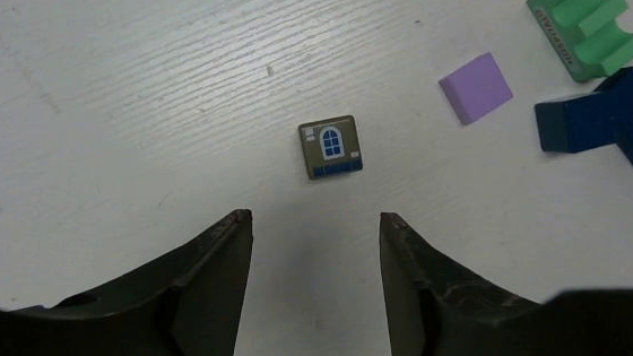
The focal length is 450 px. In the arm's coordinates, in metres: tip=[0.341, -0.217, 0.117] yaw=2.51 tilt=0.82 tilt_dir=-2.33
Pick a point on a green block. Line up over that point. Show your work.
Green block: at (575, 15)
Going straight down, the gripper lands at: (296, 186)
Gap right in the picture ≈ 0.155 m
Gap up in the picture ≈ 0.097 m
Picture right, in the arm's axes = (cos(yaw), sin(yaw)) = (cos(2.51), sin(2.51)) = (-0.807, 0.590)
Picture up, in the arm's axes = (-sin(yaw), cos(yaw)) = (-0.590, -0.807)
Move = gap right × picture right + gap up × picture up = 0.155 × (-0.807, 0.590) + 0.097 × (-0.590, -0.807) = (-0.182, 0.013) m
Target = tip + move = (0.341, -0.217) + (-0.182, 0.013) = (0.159, -0.204) m
Length of the move = √((-0.182)² + 0.013²) = 0.182 m
Lined up before moving (within 0.02 m)? 0.182 ≥ 0.02, so no
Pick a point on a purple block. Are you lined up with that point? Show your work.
Purple block: at (477, 88)
Going straight down, the gripper lands at: (296, 186)
Gap right in the picture ≈ 0.101 m
Gap up in the picture ≈ 0.057 m
Picture right, in the arm's axes = (cos(yaw), sin(yaw)) = (cos(2.51), sin(2.51)) = (-0.807, 0.590)
Picture up, in the arm's axes = (-sin(yaw), cos(yaw)) = (-0.590, -0.807)
Move = gap right × picture right + gap up × picture up = 0.101 × (-0.807, 0.590) + 0.057 × (-0.590, -0.807) = (-0.115, 0.014) m
Target = tip + move = (0.341, -0.217) + (-0.115, 0.014) = (0.226, -0.203) m
Length of the move = √((-0.115)² + 0.014²) = 0.116 m
Lined up (within 0.02 m)? 0.116 ≥ 0.02, so no
